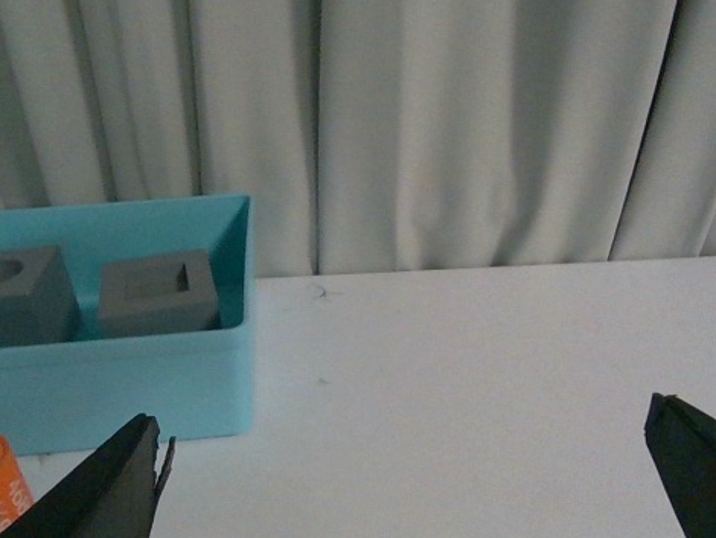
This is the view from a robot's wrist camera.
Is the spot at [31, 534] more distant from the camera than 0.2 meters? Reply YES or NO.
NO
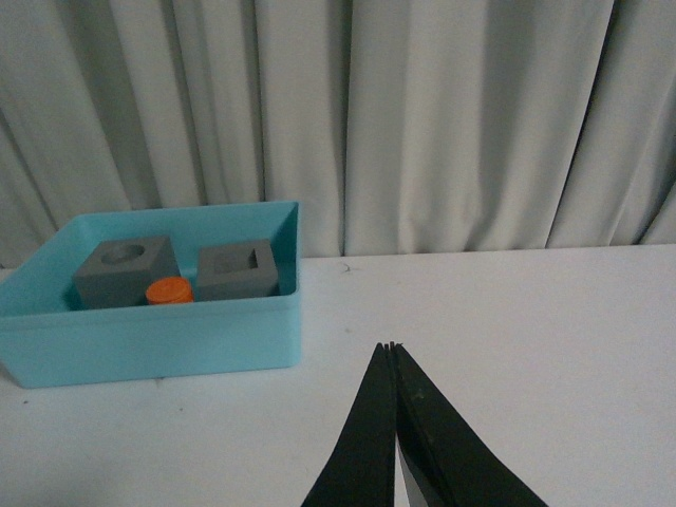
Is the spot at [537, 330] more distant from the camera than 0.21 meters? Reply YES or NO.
YES
